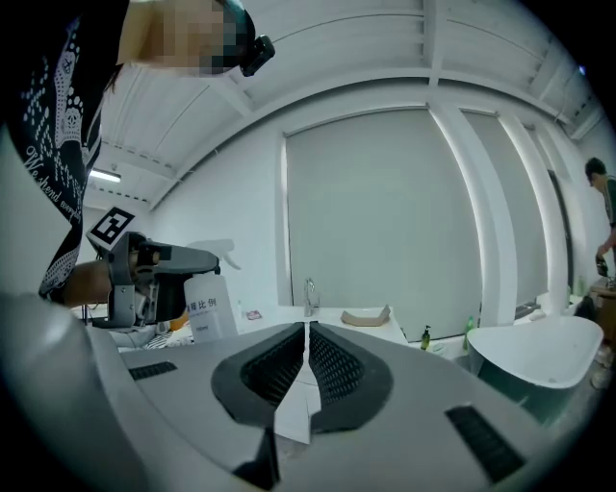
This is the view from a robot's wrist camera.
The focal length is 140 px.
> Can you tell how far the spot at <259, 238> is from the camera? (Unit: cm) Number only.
115.1
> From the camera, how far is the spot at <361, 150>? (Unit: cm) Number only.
113.7
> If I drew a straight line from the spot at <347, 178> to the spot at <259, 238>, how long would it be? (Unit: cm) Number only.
90.4
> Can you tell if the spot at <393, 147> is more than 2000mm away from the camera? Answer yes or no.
no
